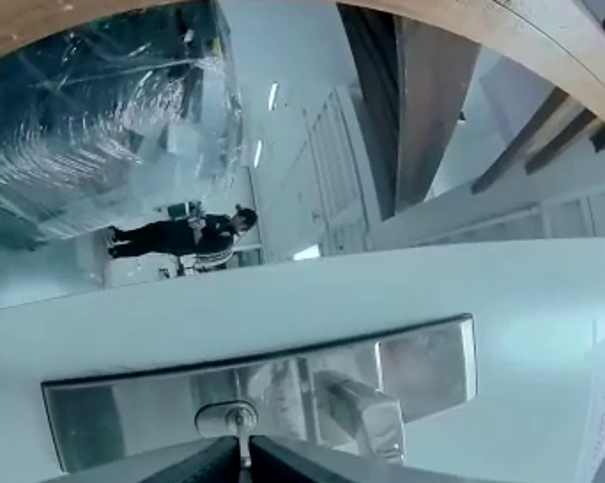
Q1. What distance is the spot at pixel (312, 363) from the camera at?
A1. 0.161 meters

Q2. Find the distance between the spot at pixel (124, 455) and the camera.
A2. 0.109 meters

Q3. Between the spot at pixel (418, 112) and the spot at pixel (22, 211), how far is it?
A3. 1.254 meters

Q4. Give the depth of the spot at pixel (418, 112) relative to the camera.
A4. 0.824 meters

